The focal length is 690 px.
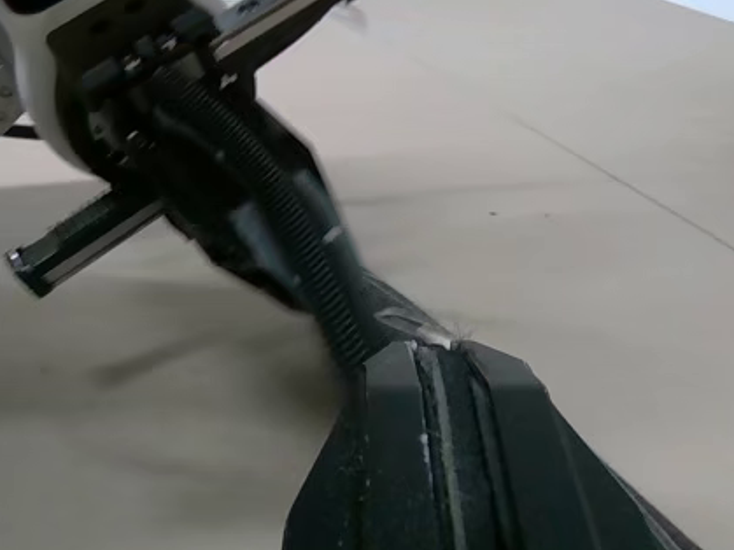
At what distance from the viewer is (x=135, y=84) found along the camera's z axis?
176mm

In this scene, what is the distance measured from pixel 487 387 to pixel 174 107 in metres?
0.123

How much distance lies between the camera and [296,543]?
61 millimetres

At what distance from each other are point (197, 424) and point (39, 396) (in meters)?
0.053

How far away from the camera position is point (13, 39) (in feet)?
0.555

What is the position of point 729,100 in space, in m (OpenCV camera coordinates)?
(0.271, -0.130, 0.516)

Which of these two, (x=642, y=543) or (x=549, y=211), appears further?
(x=549, y=211)

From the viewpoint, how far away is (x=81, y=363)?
0.759ft

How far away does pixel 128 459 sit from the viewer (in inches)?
7.88

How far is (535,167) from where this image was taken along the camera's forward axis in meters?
0.393

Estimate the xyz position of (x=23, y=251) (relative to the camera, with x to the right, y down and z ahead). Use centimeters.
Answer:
(-9.3, -0.6, 18.8)

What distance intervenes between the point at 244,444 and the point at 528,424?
152 millimetres

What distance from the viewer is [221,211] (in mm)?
188

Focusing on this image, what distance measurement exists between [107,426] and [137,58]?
0.109 m

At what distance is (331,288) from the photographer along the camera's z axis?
143mm

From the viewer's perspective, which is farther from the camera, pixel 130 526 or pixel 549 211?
pixel 549 211

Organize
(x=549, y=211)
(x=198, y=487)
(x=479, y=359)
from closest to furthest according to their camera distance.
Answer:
(x=479, y=359)
(x=198, y=487)
(x=549, y=211)

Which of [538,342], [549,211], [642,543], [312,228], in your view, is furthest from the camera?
[549,211]

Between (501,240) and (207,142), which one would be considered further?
(501,240)

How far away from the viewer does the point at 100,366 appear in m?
0.230

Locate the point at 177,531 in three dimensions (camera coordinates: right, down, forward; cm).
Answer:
(-5.0, 6.9, 18.2)

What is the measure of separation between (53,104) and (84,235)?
3.5 cm

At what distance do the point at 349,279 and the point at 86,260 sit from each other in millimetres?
87
